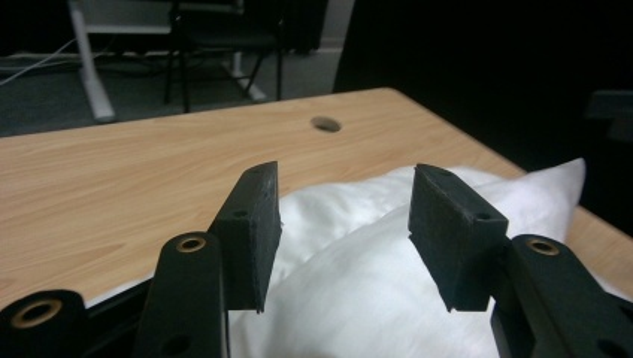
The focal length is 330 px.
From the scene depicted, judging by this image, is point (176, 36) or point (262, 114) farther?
point (176, 36)

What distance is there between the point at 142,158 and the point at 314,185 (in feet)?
0.66

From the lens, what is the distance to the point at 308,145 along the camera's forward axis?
0.46 metres

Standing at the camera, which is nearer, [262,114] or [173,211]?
[173,211]

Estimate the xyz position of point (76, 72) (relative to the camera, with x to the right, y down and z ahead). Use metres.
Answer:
(-1.253, -0.560, 1.679)

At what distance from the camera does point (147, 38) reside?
73.93 inches

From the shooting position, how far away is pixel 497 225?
0.233ft

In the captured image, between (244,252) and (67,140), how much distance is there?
0.40 m

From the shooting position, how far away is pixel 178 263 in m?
0.06

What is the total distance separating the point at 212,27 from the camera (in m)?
1.30

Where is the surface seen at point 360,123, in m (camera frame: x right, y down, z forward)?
(0.074, -0.095, 0.548)

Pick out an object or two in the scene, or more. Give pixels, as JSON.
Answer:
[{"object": "cloth", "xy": [387, 275]}]

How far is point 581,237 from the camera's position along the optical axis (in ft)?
1.41

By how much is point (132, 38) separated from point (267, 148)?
1.88 m

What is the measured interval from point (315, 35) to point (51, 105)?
189.9 centimetres

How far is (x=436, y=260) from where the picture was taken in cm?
8.9

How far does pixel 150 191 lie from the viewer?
334 mm

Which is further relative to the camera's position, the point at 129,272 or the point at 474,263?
the point at 129,272
